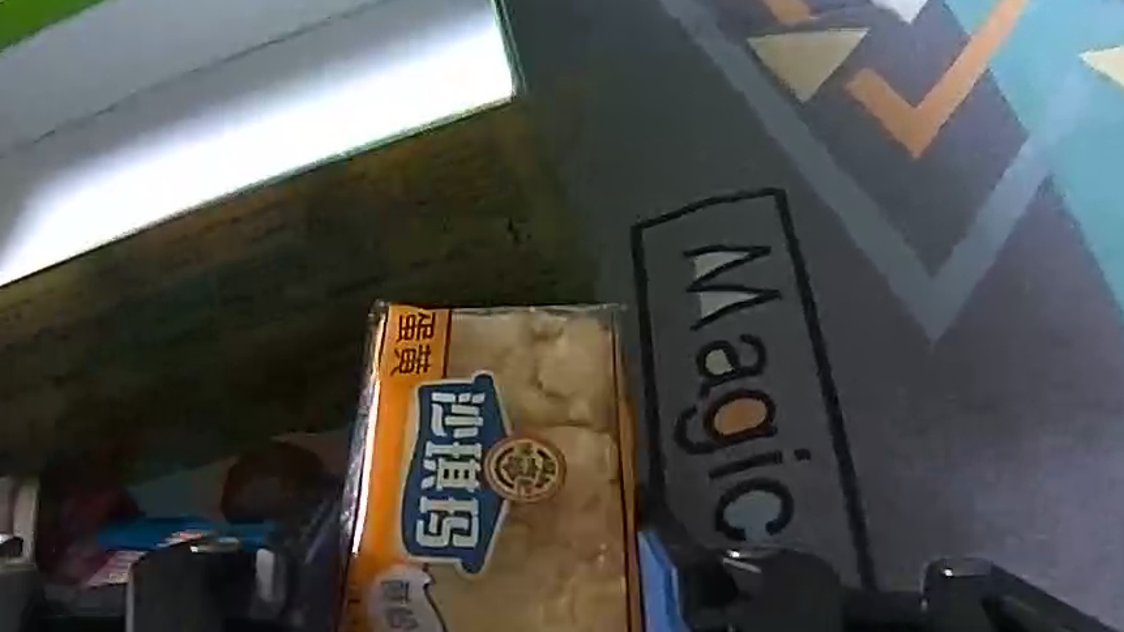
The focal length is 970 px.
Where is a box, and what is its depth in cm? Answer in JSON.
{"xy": [98, 201], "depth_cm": 33.0}
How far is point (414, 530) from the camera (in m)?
0.119
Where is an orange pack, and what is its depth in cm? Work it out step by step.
Position in the image: (490, 585)
Opposite edges: (351, 534), (634, 538)
Size in the image = sqrt((634 - 351)^2 + (538 - 534)^2) = 283 px
Real size: about 3.6 cm
Distance = focal length * real size / size in the image = 970 * 3.6 / 283 = 12.3 cm
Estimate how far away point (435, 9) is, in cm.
34.7
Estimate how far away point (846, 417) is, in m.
0.178
